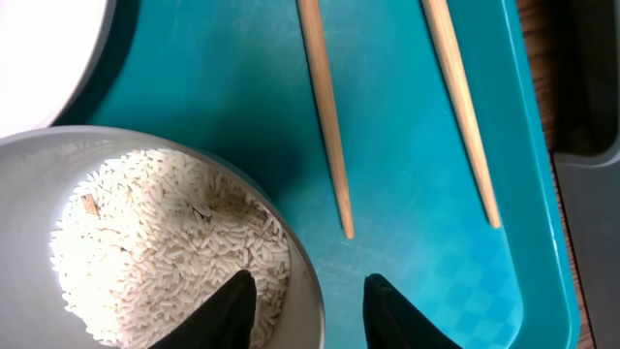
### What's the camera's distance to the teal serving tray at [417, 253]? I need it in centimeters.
~14.2cm

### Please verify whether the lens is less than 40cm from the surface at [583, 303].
yes

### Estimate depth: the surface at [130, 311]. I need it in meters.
~0.122m

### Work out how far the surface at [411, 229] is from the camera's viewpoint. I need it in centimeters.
~13.9cm

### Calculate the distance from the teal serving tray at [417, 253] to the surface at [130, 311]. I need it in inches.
~4.8in

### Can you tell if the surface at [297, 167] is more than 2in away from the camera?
yes

